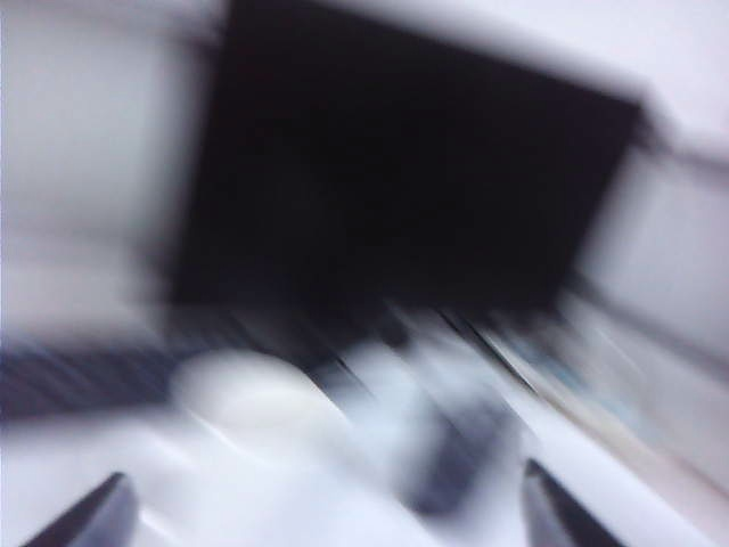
(1) How far does the hand need to go straight ahead to be even with the white cup at (256,399)?
A: 10 cm
B: 3 cm
C: 20 cm
D: 5 cm
Solution: C
(2) Does the black cup at (456,456) appear on the left or right relative to the tool tip?
A: left
B: right
Solution: B
(3) What's the lateral misalignment of the white cup at (256,399) relative to the jaws?
A: 7 cm to the right
B: 7 cm to the left
Solution: B
(4) depth of the black cup at (456,456)
A: 21 cm
B: 44 cm
Solution: B
